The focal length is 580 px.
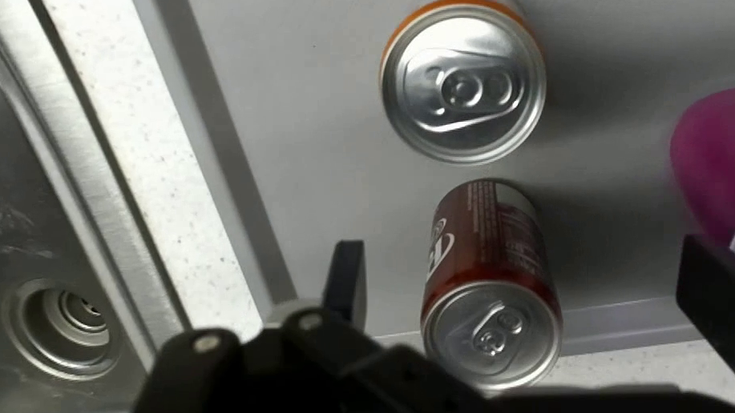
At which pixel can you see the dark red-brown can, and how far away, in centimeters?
[486, 258], 22.9 centimeters

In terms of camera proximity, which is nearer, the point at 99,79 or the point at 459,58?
the point at 459,58

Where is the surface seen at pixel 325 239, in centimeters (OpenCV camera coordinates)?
(-2.3, 1.9, 33.9)

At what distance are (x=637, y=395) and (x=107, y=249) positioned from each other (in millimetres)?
343

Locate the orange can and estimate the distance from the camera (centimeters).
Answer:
(463, 82), 18.7 centimeters

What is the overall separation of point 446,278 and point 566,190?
111mm

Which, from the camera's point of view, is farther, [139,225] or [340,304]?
[139,225]

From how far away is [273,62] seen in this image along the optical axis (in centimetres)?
30.0

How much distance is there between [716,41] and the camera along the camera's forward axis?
260mm

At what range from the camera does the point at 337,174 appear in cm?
32.0

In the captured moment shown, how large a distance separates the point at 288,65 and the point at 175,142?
8.2cm

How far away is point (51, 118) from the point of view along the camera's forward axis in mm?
337

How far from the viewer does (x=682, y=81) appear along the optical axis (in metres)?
0.270

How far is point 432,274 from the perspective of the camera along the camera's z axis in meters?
0.250

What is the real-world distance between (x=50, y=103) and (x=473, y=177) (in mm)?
234

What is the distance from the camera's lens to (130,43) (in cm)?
31.1

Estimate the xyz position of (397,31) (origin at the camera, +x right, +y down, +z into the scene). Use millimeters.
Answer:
(10, -57, 188)

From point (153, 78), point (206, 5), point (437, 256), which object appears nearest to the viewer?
point (437, 256)

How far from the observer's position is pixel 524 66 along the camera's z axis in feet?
0.597
